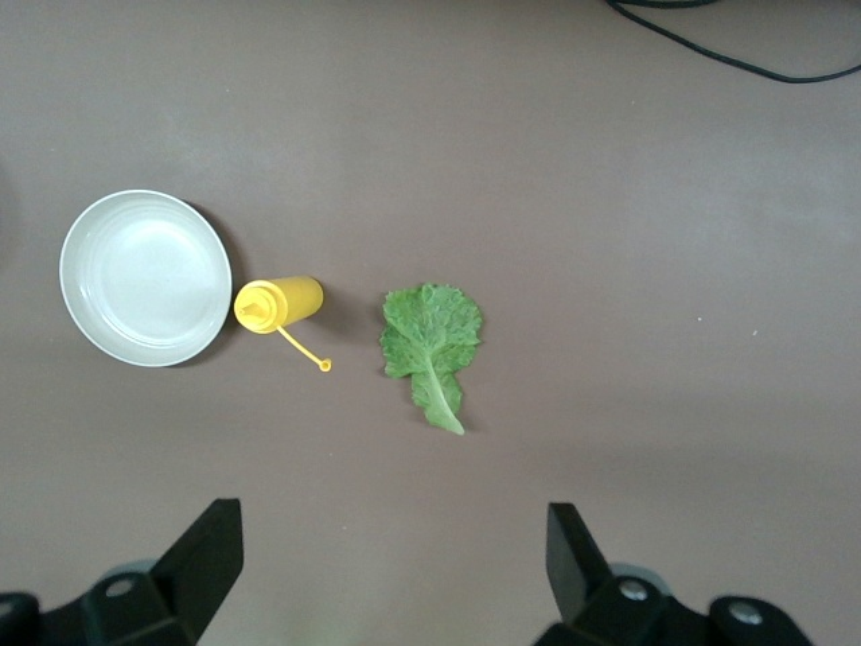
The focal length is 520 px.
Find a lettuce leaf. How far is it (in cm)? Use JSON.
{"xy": [428, 339], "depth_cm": 58.7}
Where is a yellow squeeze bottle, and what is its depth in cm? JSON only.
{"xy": [267, 306], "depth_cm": 46.3}
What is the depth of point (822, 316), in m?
0.584
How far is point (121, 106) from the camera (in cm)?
57.9
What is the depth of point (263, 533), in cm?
65.3
